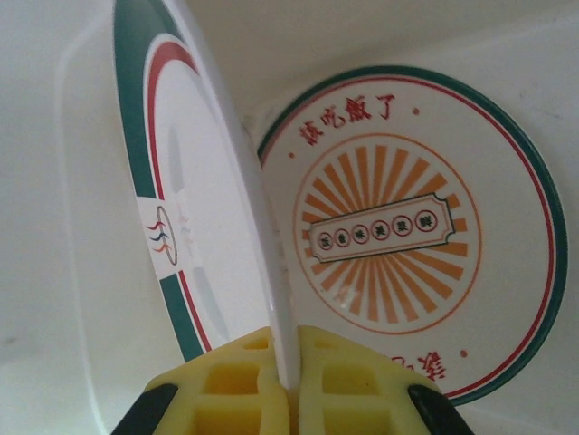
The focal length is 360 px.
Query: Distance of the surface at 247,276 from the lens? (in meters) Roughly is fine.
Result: 0.14 m
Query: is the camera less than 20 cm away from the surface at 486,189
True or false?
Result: true
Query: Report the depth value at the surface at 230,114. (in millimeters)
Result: 66 mm
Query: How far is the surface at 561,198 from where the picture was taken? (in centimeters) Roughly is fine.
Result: 15 cm
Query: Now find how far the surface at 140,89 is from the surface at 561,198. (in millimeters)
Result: 189 mm
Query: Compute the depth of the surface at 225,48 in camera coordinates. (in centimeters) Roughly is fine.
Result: 27 cm
